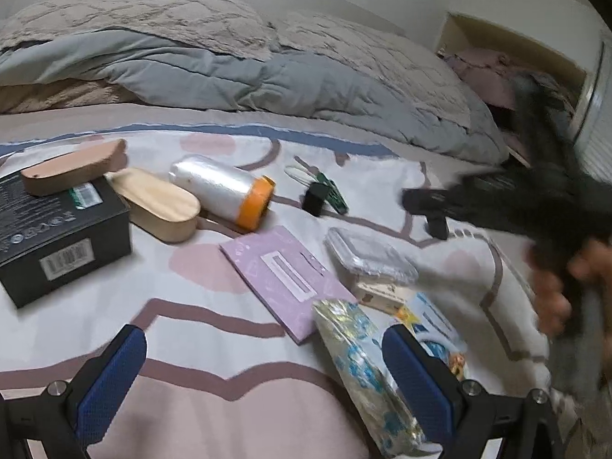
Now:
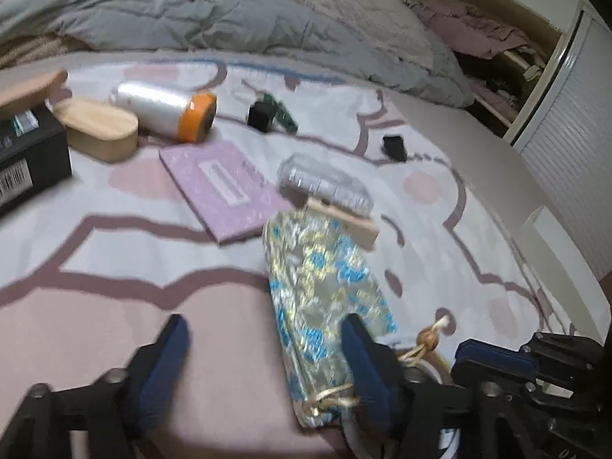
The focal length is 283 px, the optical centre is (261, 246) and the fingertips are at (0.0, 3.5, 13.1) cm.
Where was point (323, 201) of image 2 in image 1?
[370, 279]
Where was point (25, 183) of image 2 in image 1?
[87, 259]
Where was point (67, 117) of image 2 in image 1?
[126, 191]
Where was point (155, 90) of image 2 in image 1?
[216, 171]
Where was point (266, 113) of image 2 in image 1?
[320, 196]
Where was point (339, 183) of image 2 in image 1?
[385, 261]
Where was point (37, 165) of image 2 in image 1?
[98, 240]
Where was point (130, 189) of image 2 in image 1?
[193, 276]
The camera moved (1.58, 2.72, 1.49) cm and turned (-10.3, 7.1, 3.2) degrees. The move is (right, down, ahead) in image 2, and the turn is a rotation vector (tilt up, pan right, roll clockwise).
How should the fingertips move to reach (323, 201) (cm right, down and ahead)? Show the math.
Match in image 1: (370, 279)
Lens distortion: too large to triangulate
Estimated depth ≈ 18.9 cm
Right of the camera = (x − centre x) × depth ÷ focal length = (323 − 261) × 18.9 ÷ 283 = 4.1 cm
Down from the camera = (y − centre y) × depth ÷ focal length = (201 − 246) × 18.9 ÷ 283 = -3.0 cm
From the fingertips = (right, down, depth) − fingertips = (4.1, -3.0, 18.9) − (0.0, 3.5, 13.1) = (4.1, -6.5, 5.8) cm
Between the fingers? no
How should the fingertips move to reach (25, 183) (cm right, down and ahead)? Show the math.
Match in image 1: (87, 259)
Lens distortion: too large to triangulate
Estimated depth ≈ 13.0 cm
Right of the camera ≈ -15.0 cm
Down from the camera ≈ -4.1 cm
From the fingertips = (right, down, depth) − fingertips = (-15.0, -4.1, 13.0) − (0.0, 3.5, 13.1) = (-15.0, -7.6, -0.1) cm
Between the fingers? no
